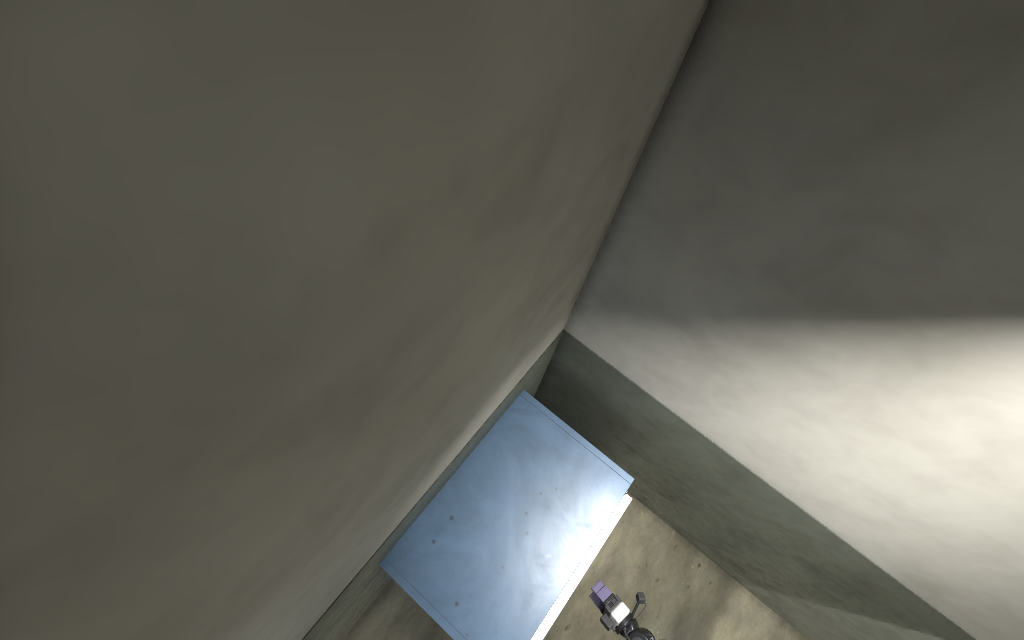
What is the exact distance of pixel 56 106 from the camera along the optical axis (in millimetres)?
120

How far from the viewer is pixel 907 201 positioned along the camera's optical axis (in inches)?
21.31

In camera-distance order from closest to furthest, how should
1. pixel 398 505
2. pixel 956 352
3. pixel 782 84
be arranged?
1. pixel 782 84
2. pixel 956 352
3. pixel 398 505

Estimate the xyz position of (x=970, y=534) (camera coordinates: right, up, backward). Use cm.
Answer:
(91.7, -42.9, -88.6)

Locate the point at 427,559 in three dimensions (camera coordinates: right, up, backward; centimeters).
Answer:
(-24.7, -70.1, -129.5)

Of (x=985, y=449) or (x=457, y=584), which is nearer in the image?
(x=985, y=449)

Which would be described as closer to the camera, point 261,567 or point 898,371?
point 261,567

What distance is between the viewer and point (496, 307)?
24.06 inches

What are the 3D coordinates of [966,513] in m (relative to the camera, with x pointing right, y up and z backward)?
(0.874, -0.372, -0.851)

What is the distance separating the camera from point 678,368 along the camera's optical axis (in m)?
1.152

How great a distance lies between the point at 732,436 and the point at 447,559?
2.910 ft

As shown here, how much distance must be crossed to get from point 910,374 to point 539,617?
1088 mm

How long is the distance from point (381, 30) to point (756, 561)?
2.222 meters

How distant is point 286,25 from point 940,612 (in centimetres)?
180.7

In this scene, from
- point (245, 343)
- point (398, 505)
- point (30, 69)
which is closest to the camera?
point (30, 69)

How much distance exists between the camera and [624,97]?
49.6 centimetres

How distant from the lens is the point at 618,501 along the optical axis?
1397 millimetres

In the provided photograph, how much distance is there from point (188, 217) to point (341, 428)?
0.982ft

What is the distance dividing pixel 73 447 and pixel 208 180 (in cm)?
13.5

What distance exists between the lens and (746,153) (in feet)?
2.063

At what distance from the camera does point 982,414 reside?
680 millimetres

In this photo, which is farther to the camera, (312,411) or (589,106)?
(589,106)

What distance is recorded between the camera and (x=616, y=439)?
185.2 cm
